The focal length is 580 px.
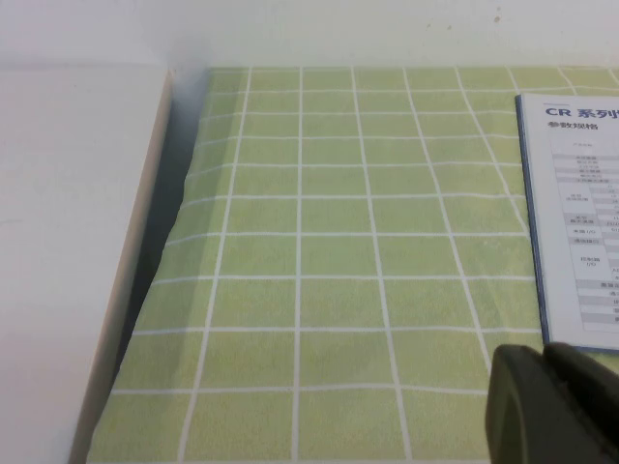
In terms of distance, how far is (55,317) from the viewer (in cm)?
32.6

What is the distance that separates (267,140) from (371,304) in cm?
19.8

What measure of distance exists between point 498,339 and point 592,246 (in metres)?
0.107

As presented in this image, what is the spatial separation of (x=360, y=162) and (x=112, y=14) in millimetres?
286

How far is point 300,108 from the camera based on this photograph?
51.5cm

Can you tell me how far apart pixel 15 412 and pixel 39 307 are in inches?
2.76

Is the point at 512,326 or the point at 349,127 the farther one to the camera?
the point at 349,127

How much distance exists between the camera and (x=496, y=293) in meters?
0.335

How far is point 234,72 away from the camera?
0.575 meters

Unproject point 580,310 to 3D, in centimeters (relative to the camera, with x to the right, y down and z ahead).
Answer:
(14.9, 4.2, 32.3)

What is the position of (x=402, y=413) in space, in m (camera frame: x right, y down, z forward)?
(0.043, 0.084, 0.274)

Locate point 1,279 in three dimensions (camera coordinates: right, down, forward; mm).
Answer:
(-185, 27, 350)

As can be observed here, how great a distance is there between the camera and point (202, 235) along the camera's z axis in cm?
37.9

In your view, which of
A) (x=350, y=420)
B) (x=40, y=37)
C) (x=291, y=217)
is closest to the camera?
(x=350, y=420)

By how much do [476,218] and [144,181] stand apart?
24.4 centimetres

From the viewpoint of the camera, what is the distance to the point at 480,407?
0.276 metres

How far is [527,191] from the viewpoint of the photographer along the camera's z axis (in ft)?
1.356

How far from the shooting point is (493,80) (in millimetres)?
553

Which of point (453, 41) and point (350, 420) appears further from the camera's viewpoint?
point (453, 41)

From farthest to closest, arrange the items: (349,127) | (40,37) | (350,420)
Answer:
(40,37)
(349,127)
(350,420)

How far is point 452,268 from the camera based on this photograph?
35.1cm

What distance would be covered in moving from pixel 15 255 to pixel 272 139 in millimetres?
208

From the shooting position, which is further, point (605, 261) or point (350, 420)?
point (605, 261)
